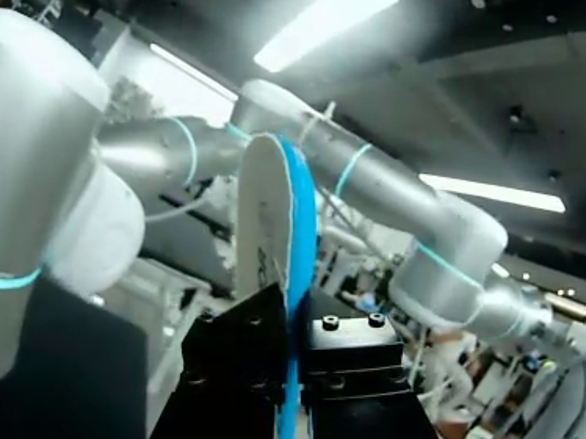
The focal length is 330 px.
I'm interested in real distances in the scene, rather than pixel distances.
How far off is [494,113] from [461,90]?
44.5cm

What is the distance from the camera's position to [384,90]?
3444 mm

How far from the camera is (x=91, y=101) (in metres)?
0.117

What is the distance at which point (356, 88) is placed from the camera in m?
3.662

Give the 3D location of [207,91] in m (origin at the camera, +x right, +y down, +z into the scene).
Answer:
(-1.329, -1.941, 4.720)

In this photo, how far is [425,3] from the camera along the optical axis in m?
2.037

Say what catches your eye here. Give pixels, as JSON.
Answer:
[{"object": "insole", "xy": [285, 254]}]

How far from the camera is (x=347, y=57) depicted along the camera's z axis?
319.7cm

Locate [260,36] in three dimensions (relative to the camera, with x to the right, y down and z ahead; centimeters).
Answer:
(-39.1, -218.1, 354.3)

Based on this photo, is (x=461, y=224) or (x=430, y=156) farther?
(x=430, y=156)

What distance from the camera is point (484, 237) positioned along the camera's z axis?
433 millimetres

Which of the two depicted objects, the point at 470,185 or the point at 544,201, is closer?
the point at 544,201

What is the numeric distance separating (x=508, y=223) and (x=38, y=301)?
5806 millimetres

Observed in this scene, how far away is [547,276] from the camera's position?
4397mm

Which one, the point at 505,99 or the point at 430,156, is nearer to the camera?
the point at 505,99

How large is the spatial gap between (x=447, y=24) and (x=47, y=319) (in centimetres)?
294.6

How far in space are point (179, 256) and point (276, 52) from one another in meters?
1.950

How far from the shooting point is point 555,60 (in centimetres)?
155.9
